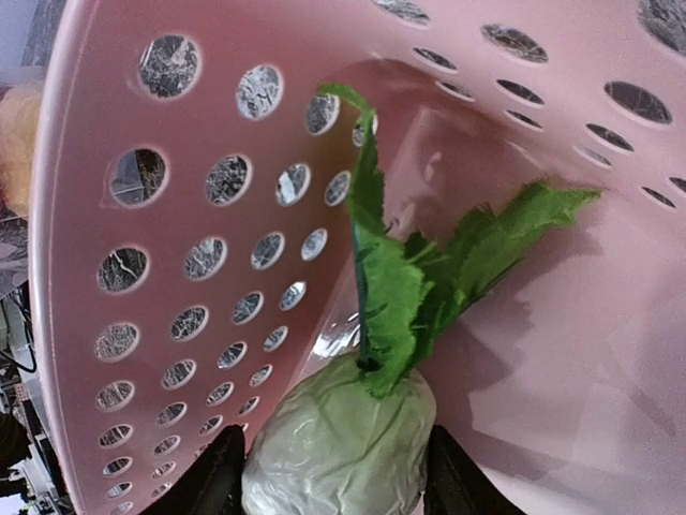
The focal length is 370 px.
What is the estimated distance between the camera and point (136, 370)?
0.06 m

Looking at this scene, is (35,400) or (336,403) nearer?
(336,403)

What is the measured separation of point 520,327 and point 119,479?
0.382 ft

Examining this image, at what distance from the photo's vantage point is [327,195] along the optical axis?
8.1cm

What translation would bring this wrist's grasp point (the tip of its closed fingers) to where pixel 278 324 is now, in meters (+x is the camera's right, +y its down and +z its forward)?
(-0.015, -0.034, 0.004)

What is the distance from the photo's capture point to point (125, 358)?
60 millimetres

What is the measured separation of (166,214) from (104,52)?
2.6 centimetres

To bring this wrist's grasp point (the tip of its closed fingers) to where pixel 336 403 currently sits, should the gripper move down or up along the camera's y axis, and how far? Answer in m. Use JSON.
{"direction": "up", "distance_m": 0.019}

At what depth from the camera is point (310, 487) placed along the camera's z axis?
0.07 m

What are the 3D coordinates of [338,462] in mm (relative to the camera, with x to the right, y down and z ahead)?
(1, 44, 71)

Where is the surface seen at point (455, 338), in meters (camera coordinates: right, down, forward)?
(0.032, 0.021, 0.091)

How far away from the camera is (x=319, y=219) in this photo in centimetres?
8.4

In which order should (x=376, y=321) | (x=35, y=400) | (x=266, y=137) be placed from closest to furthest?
(x=266, y=137)
(x=376, y=321)
(x=35, y=400)

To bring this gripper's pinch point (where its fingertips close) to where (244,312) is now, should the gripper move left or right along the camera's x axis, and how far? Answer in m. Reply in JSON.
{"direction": "left", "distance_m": 0.021}

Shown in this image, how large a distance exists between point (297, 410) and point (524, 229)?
0.07 m

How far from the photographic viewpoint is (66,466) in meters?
0.06

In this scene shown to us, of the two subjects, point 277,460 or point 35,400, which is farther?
point 35,400

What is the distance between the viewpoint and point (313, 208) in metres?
0.08

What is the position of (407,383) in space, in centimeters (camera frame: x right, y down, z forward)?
(1.8, 3.0, 8.4)

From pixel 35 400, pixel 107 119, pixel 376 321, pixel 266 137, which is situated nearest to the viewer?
pixel 107 119

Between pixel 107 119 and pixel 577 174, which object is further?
pixel 577 174

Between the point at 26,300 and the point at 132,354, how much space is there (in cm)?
53.6

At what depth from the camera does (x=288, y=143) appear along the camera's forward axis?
0.06 meters

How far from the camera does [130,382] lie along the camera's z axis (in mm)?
64

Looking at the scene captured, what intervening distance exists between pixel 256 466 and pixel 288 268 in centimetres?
4.8

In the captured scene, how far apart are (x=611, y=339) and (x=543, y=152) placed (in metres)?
0.05

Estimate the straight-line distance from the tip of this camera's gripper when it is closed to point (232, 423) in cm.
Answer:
3.7
